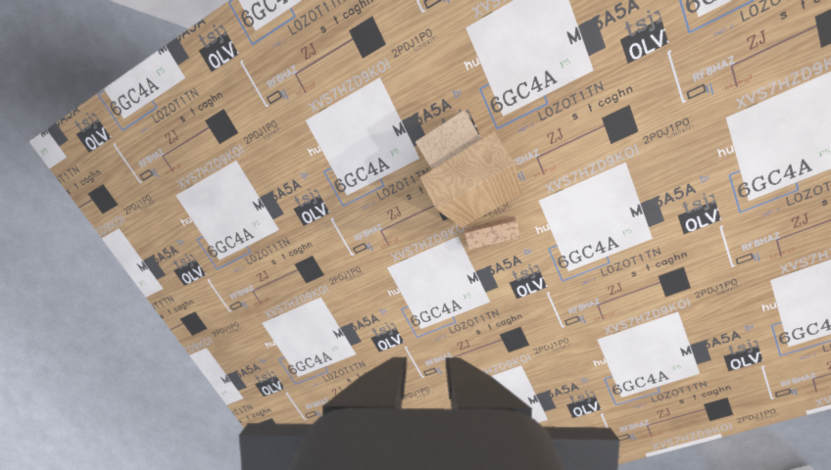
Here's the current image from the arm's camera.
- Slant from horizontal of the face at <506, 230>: 0 deg
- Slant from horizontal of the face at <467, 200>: 60 deg
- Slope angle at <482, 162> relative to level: 30 deg
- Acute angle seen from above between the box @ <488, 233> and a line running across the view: 16 deg
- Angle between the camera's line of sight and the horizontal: 72 deg
